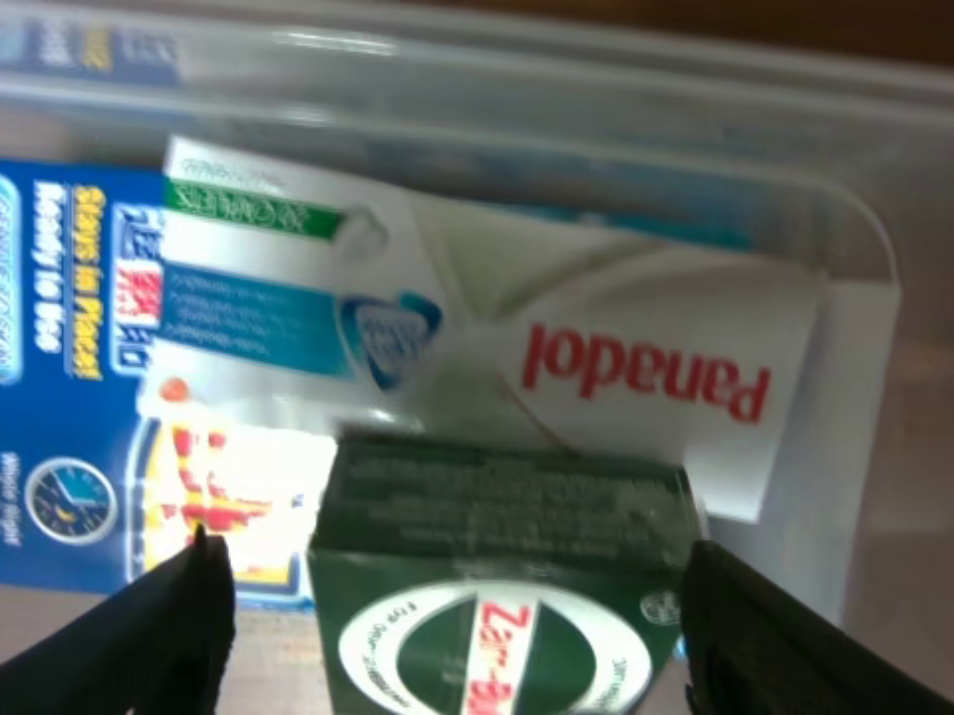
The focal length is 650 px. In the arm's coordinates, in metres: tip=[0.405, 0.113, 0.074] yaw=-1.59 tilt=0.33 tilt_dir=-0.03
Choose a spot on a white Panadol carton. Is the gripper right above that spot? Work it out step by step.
White Panadol carton: at (380, 306)
Where the gripper would land: (456, 589)
Gap right in the image: about -0.014 m
Gap up in the image: about 0.042 m
Image right, in the arm's axes = (cos(yaw), sin(yaw)) = (cos(-1.59), sin(-1.59)) = (-0.019, -1.000)
Image up, in the arm's axes = (-sin(yaw), cos(yaw)) = (1.000, -0.019)
Move = gap right * image right + gap up * image up = -0.014 * (-0.019, -1.000) + 0.042 * (1.000, -0.019) = (0.042, 0.013) m
New position = tip + move = (0.405, 0.113) + (0.042, 0.013) = (0.447, 0.126) m
Distance to move = sqrt(0.042^2 + 0.013^2) = 0.044 m
Lined up (within 0.02 m)? 0.044 >= 0.02, so no
